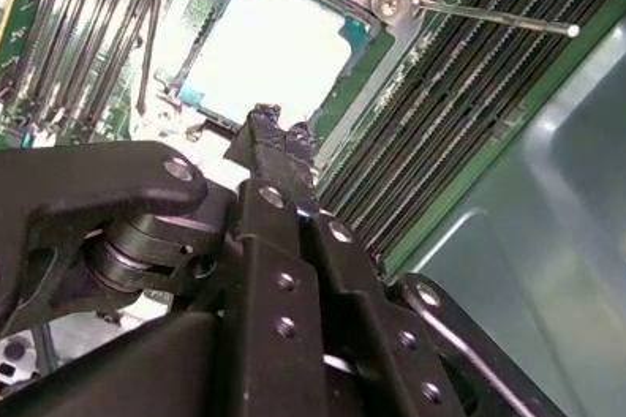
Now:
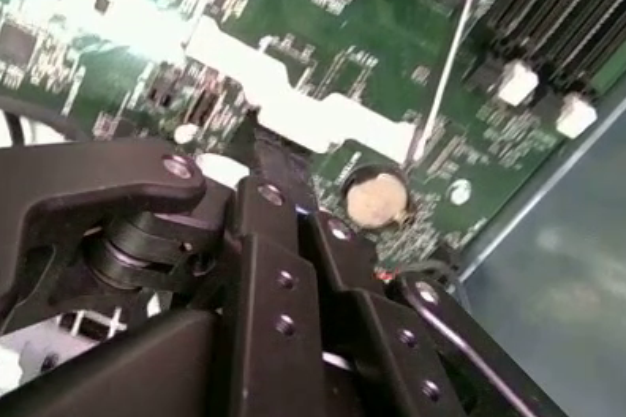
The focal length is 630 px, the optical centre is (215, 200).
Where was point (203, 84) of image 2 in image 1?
hidden
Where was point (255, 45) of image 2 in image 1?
hidden
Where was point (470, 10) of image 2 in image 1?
hidden
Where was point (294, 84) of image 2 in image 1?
hidden
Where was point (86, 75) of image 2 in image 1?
hidden
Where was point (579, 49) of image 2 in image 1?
[378, 237]
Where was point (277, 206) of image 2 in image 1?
on the gripper
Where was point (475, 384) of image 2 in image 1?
on the gripper
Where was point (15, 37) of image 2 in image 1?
out of view
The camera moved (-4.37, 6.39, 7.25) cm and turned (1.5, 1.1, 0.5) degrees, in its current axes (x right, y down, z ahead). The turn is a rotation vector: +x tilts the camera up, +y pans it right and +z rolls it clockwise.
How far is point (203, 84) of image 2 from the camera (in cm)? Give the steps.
In image 1: hidden, so can't triangulate
Depth by eye ≈ 19.0 cm
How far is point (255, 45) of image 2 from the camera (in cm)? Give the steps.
In image 1: hidden, so can't triangulate
Depth by eye ≈ 18.4 cm
